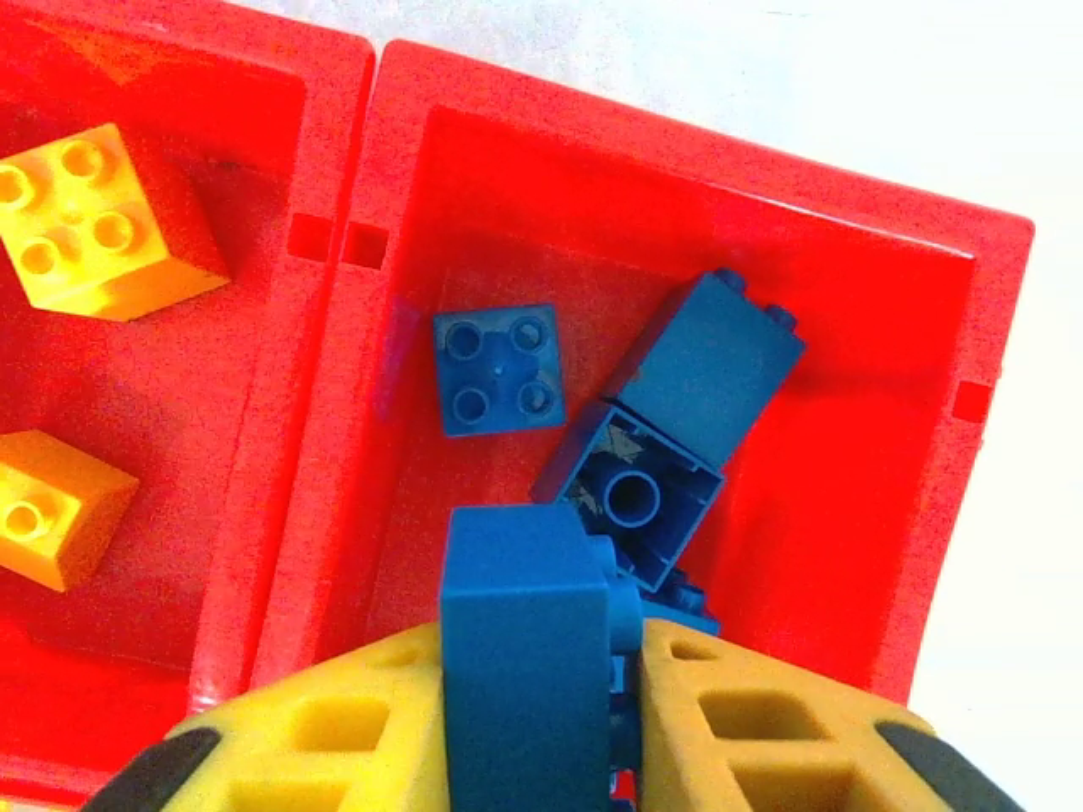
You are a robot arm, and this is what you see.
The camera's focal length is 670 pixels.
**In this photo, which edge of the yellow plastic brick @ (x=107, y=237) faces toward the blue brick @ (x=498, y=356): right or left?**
right

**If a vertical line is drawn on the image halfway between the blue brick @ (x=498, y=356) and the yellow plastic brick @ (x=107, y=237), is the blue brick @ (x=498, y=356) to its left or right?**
right

